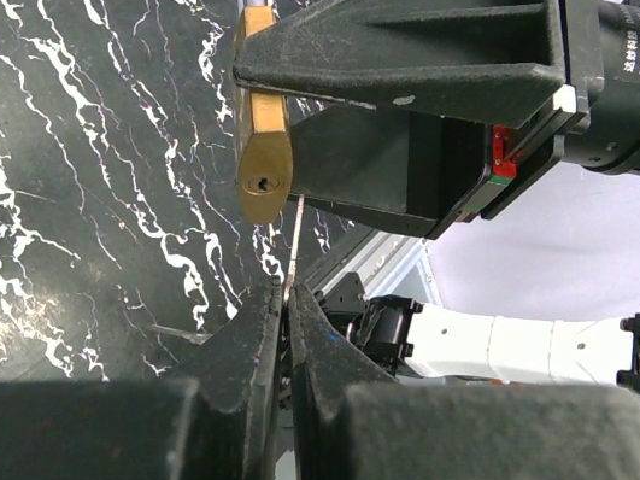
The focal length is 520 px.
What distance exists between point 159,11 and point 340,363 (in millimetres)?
499

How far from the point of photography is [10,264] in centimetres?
38.1

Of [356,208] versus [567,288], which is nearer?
[356,208]

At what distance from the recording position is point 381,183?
0.201 m

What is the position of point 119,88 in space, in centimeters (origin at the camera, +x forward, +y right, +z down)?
(45.7, -18.1, -13.6)

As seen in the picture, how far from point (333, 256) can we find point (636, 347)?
0.357m

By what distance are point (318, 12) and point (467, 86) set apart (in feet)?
0.149

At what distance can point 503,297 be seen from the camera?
2.733ft

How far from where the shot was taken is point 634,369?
41.5 centimetres

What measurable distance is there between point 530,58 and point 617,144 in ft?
0.211

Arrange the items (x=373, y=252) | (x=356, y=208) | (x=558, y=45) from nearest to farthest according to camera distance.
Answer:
(x=558, y=45) → (x=356, y=208) → (x=373, y=252)

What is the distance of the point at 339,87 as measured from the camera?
13.4 centimetres

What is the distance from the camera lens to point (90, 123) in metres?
0.434

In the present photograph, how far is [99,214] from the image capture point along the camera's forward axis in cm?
43.7

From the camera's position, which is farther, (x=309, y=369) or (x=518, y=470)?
(x=309, y=369)

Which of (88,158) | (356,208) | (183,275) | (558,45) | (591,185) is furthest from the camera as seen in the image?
(591,185)

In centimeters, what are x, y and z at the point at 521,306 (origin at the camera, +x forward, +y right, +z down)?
(82.1, 30.9, 10.3)

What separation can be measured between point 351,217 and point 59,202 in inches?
12.01

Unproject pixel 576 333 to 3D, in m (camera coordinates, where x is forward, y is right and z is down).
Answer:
(0.452, 0.217, 0.079)

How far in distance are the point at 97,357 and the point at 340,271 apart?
34.3 centimetres

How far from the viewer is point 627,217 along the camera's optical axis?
26.08 inches

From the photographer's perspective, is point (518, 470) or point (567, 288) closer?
point (518, 470)

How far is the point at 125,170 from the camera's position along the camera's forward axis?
45.8 centimetres
